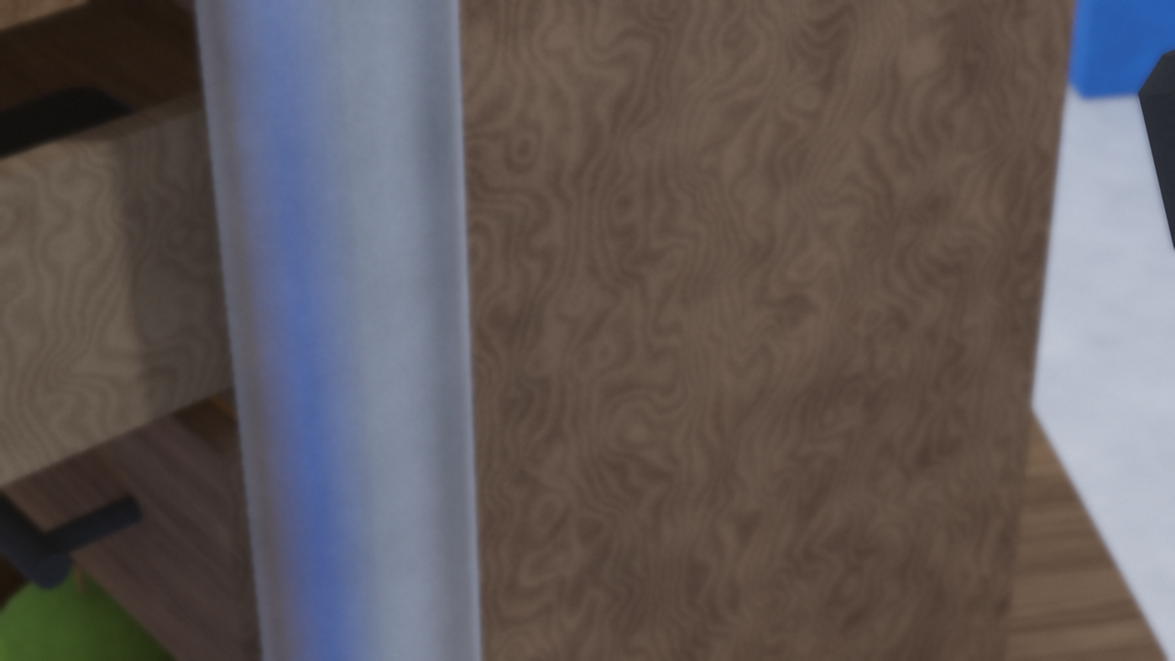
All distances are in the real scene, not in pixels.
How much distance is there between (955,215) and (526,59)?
7.29 inches

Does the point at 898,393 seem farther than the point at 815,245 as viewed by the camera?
Yes

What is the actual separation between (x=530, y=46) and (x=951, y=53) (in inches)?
6.08

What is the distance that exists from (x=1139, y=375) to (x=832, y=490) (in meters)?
1.427

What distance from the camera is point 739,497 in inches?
26.97

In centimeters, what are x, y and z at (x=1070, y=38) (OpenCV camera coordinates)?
(14.0, -8.5, 69.4)

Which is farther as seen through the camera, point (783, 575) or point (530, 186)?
point (783, 575)

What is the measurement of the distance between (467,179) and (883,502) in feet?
0.745

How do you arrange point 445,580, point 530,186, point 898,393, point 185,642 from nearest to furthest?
point 445,580
point 530,186
point 185,642
point 898,393

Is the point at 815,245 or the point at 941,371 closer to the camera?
the point at 815,245

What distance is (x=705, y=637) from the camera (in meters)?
0.704

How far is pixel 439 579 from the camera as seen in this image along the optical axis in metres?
0.484

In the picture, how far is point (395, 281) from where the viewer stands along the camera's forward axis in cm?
43.9

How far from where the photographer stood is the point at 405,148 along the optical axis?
42.5 cm

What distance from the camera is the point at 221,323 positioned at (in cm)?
56.5

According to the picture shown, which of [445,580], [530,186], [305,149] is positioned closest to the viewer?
[305,149]

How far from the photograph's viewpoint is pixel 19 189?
512 mm

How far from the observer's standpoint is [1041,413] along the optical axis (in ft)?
6.678

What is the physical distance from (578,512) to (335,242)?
22.5 centimetres

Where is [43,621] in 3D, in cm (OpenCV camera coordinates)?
(-16.9, 9.0, 74.1)

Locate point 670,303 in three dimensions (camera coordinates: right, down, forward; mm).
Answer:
(22, -7, 629)

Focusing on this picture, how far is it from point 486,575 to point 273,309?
0.200m

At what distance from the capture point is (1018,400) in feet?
2.492
